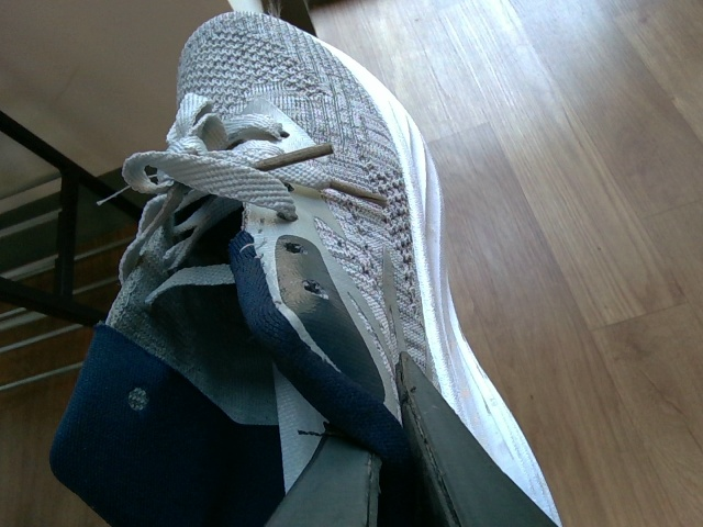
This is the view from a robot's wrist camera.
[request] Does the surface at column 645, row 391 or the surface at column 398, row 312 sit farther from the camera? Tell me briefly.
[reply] The more distant is the surface at column 645, row 391.
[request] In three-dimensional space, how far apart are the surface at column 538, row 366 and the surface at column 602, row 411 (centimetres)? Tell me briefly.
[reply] Roughly 7.8 centimeters.
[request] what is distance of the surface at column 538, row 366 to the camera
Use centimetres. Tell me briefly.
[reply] 50.4 centimeters.
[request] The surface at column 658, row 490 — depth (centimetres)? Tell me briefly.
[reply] Somewhere near 43.7 centimeters.
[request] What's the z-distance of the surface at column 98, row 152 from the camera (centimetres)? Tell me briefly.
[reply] Somewhere near 51.7 centimeters.
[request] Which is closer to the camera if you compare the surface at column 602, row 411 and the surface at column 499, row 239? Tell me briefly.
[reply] It's the surface at column 602, row 411.
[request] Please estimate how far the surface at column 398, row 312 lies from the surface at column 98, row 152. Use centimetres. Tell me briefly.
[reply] Roughly 53.0 centimeters.
